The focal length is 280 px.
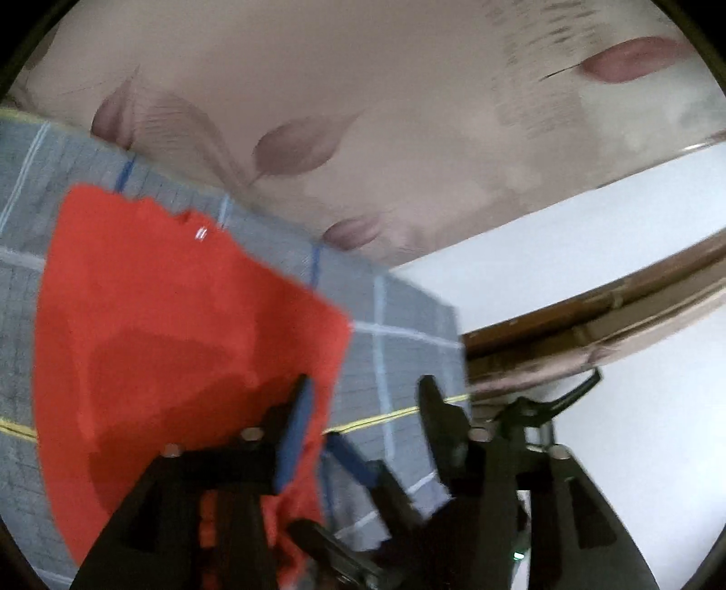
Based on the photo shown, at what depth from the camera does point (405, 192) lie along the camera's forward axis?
0.246 meters

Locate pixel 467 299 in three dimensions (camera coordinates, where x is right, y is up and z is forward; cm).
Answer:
(21.1, 0.9, 54.0)

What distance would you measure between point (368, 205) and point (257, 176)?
0.112 metres

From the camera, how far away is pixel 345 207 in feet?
0.870

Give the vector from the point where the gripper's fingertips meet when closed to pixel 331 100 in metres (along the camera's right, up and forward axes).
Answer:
(-0.019, 0.160, 0.007)

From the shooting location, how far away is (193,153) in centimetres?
16.9

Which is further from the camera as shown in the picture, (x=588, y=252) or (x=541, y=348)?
(x=541, y=348)

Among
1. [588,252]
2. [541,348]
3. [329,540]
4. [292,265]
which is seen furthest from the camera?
[541,348]

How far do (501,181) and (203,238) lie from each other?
269 mm

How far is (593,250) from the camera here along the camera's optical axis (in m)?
0.370

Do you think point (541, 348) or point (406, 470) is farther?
point (541, 348)

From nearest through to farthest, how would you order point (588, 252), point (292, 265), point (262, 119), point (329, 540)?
point (329, 540) < point (262, 119) < point (292, 265) < point (588, 252)

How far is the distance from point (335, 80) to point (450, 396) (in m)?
0.496

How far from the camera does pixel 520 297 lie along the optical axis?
0.555 m

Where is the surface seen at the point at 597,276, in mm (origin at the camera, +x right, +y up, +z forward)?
(547, 64, 478)

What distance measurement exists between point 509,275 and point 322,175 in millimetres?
381

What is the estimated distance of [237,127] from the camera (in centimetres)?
15.2

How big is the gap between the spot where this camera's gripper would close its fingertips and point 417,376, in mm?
287

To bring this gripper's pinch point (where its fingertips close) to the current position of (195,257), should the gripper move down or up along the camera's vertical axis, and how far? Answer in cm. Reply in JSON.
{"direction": "up", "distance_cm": 6.9}

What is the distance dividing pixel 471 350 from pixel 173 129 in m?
1.162

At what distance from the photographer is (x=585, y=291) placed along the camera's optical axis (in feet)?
1.840

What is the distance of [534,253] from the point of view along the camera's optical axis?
380 millimetres

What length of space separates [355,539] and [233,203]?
1.183 feet

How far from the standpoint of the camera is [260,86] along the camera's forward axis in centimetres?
12.2

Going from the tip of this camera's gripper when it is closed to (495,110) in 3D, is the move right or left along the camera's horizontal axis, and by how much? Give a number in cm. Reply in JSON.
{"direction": "right", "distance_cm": 9.4}

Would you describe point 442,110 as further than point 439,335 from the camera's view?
No

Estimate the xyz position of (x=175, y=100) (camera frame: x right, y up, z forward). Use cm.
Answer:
(-12.9, 14.0, 11.8)
